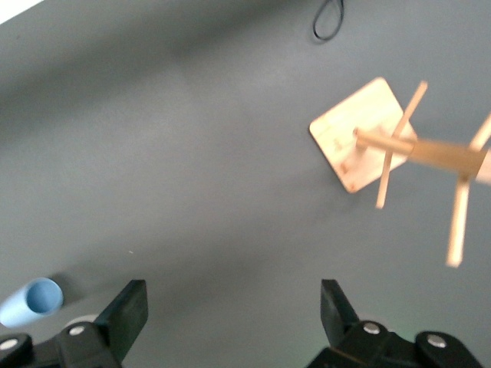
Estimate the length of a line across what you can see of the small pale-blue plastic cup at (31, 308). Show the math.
Real size ≈ 7.3 cm
Edges: (23, 287), (36, 320)
Size in pixels = √((36 - 23)² + (320 - 287)²) = 35 px
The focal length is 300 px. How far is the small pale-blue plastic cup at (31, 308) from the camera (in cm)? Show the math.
Depth = focal length · real size / size in pixels = 300 · 7.3 / 35 = 62.6 cm
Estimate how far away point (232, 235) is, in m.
0.625
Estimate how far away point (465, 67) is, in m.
0.534
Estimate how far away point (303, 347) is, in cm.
67.9
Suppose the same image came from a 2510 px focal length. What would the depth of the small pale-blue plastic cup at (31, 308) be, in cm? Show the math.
Depth = focal length · real size / size in pixels = 2510 · 7.3 / 35 = 523.5 cm
